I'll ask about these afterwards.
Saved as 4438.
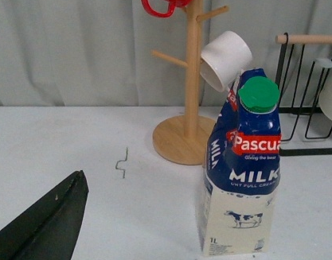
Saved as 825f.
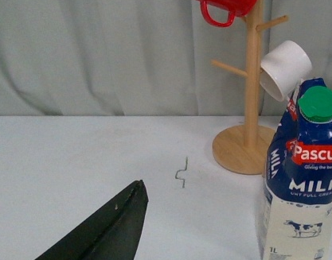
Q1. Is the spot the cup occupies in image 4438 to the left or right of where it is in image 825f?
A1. left

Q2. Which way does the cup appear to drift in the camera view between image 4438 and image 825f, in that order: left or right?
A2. right

